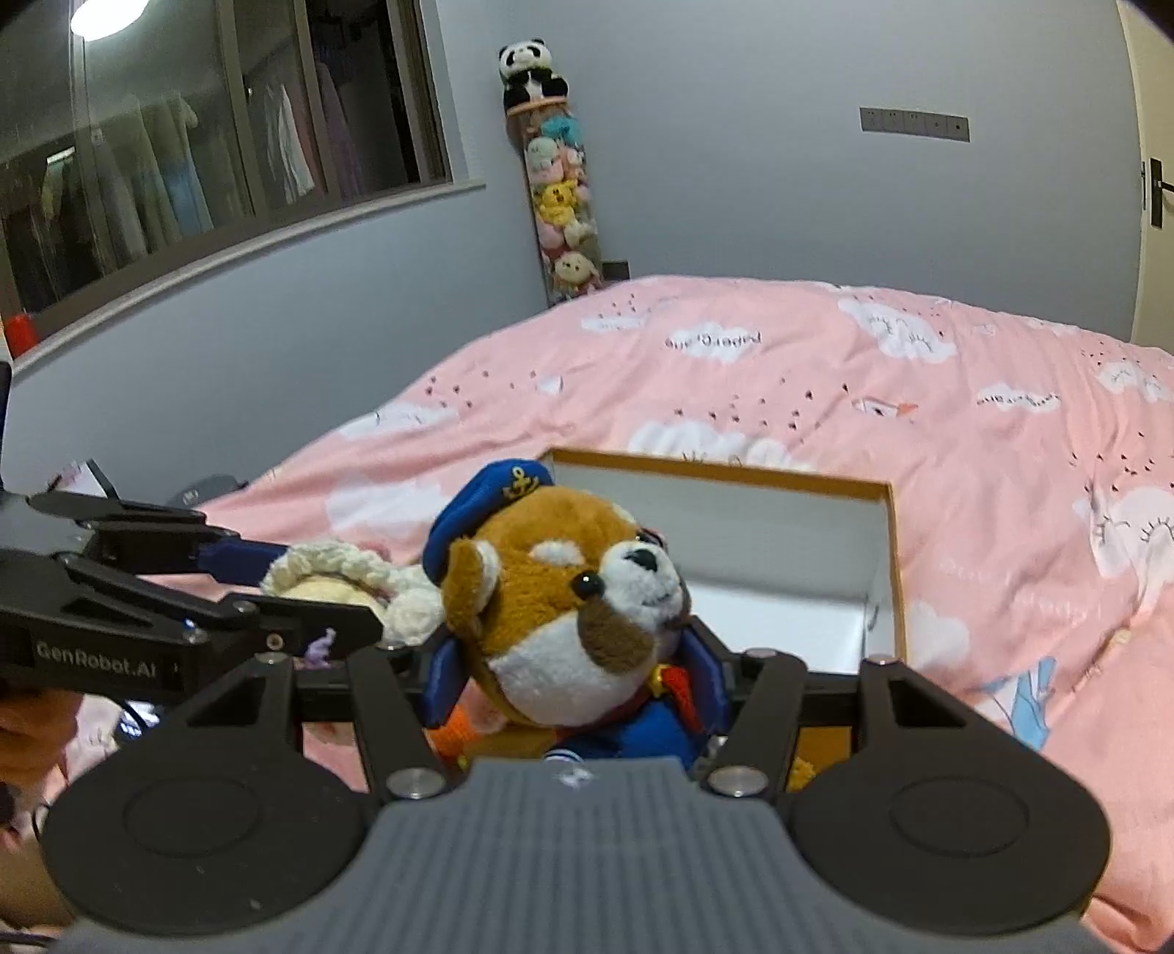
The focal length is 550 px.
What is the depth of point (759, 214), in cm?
190.7
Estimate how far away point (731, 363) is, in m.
0.839
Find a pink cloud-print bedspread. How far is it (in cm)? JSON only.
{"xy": [1021, 442], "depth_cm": 53.4}
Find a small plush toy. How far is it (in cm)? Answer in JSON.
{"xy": [564, 601], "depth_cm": 11.5}
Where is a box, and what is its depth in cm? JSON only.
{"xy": [784, 561], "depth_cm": 43.8}
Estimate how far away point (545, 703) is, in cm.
11.3
